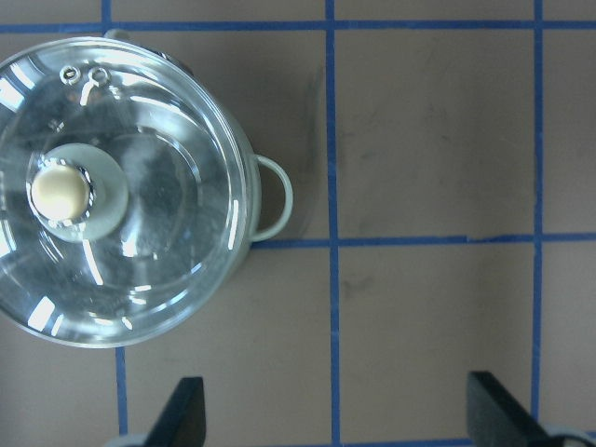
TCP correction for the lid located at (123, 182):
left by 14.6 centimeters; up by 7.4 centimeters
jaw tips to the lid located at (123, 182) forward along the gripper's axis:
17.4 centimeters
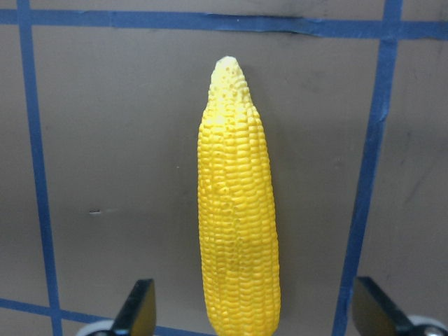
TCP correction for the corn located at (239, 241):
left by 0.5 centimeters; up by 1.2 centimeters
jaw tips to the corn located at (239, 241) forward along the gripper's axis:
3.1 centimeters
